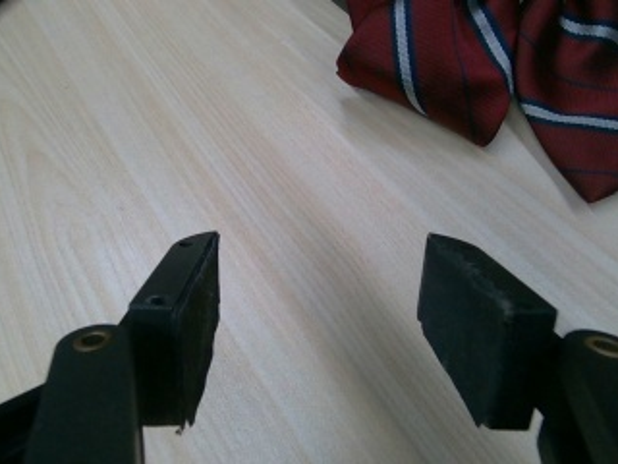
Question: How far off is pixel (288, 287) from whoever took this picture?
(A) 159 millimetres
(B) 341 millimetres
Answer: (A)

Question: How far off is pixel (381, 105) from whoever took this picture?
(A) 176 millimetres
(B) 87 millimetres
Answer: (A)

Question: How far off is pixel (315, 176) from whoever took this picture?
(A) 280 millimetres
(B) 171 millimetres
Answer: (B)

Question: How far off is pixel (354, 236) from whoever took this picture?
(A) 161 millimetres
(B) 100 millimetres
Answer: (A)

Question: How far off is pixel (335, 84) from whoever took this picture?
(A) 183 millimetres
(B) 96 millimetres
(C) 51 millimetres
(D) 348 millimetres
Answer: (A)

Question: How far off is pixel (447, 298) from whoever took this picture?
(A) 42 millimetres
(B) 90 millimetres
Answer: (B)

